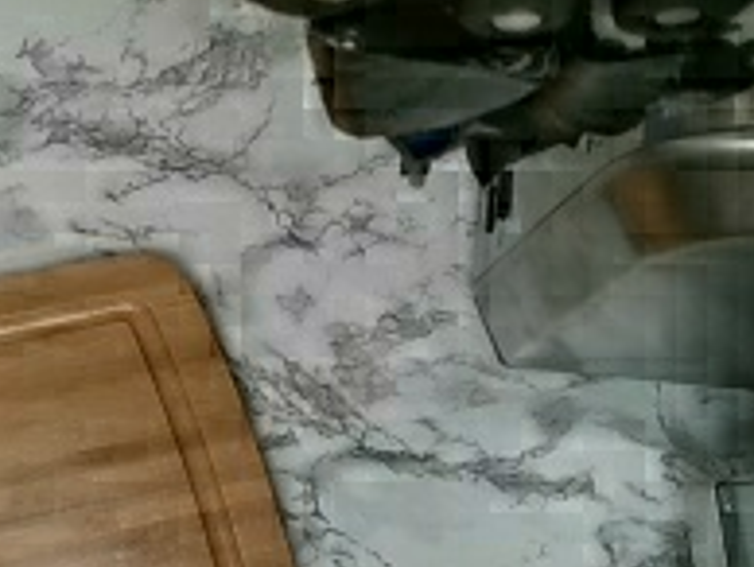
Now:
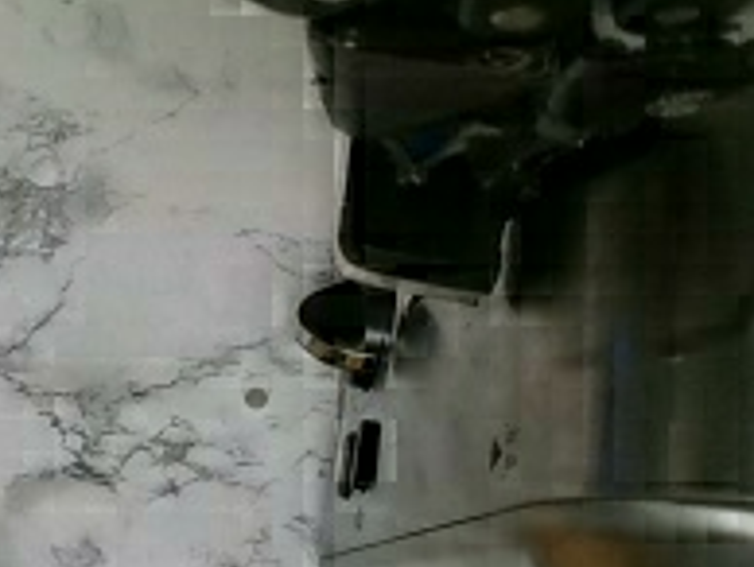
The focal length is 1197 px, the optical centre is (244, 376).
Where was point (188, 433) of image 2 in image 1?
[368, 209]
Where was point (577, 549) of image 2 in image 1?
[641, 184]
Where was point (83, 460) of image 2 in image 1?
[293, 233]
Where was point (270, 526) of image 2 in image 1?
[433, 273]
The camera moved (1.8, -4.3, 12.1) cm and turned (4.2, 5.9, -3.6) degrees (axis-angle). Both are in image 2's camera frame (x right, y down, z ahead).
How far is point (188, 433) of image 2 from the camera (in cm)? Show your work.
Same point in image 1: (368, 209)
Lens distortion: small
Corrected for the turn = (368, 209) rotated by (-4.2, -5.9, 3.6) degrees = (251, 303)
Parallax in y = 303 - 433 = -130 px
Pixels from centre = 303 - 376 = -73 px
Depth = (focal length * move down - pixels from centre * move ahead) / parallax = (1197 * (-4.3) - (-73) * 12.1) / (-130) = (-5147.1 - (-883.3)) / (-130) = -4263.8 / (-130) = 32.8 cm
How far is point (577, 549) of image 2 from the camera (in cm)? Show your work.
Same point in image 1: (641, 184)
Lens distortion: small
Corrected for the turn = (641, 184) rotated by (-4.2, -5.9, 3.6) degrees = (514, 298)
Parallax in y = 298 - 549 = -251 px
Pixels from centre = 298 - 376 = -78 px
Depth = (focal length * move down - pixels from centre * move ahead) / parallax = (1197 * (-4.3) - (-78) * 12.1) / (-251) = (-5147.1 - (-943.8)) / (-251) = -4203.3 / (-251) = 16.7 cm
